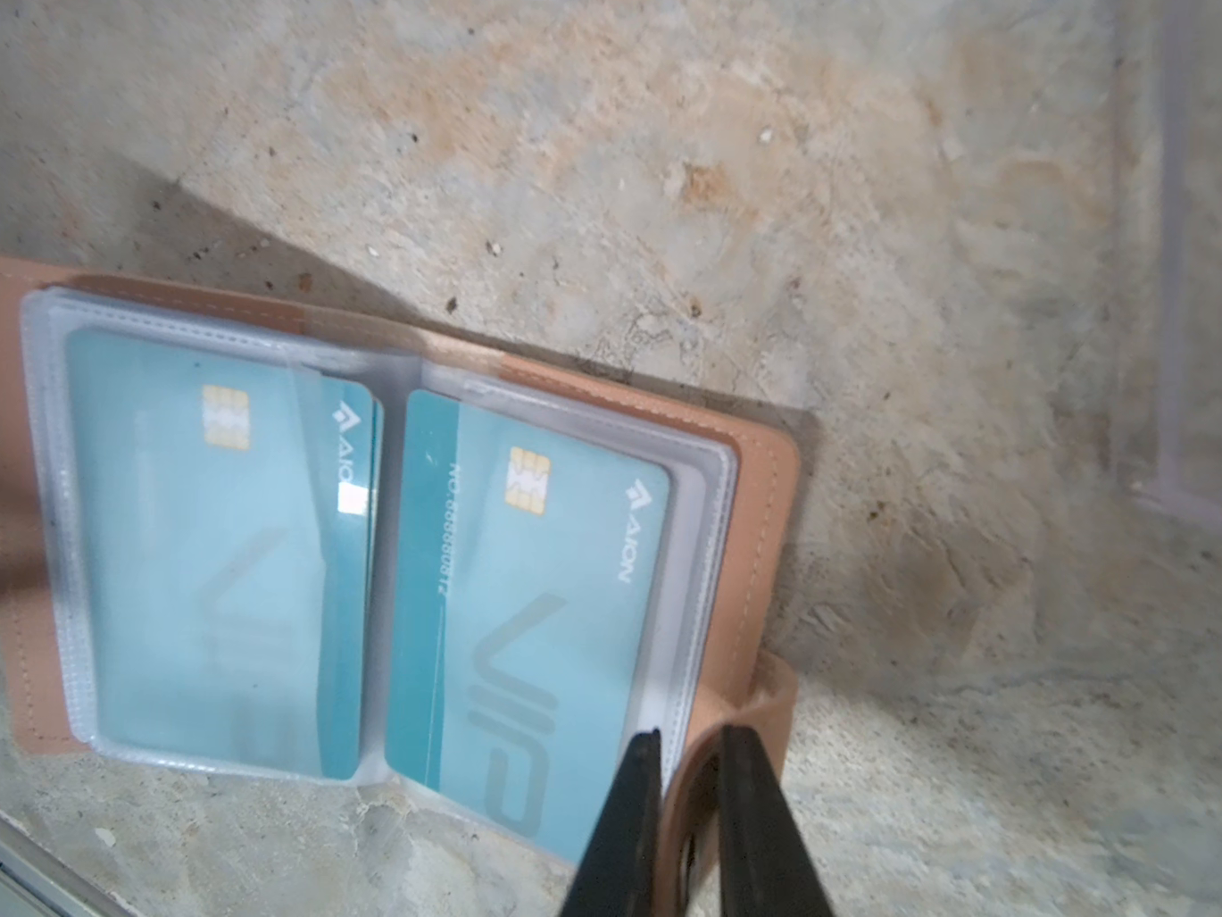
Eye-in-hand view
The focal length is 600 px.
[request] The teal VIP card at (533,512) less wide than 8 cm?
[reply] Yes.
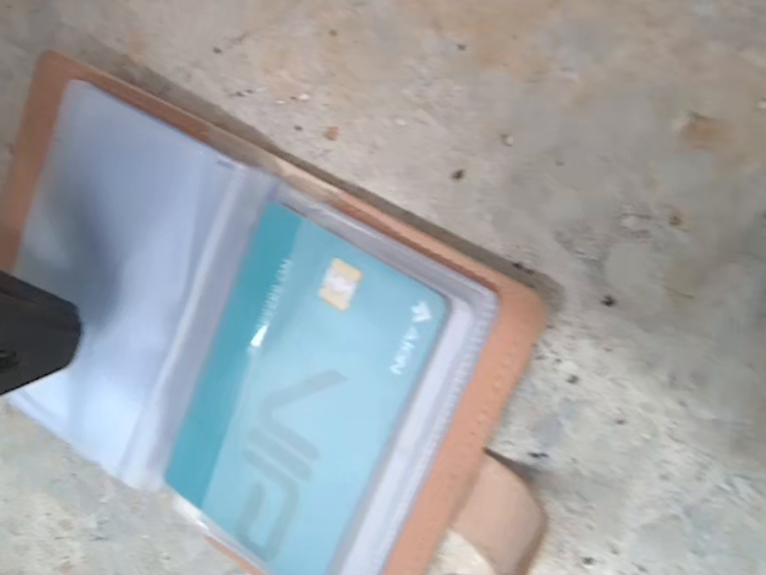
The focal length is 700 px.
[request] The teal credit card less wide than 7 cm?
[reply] Yes.
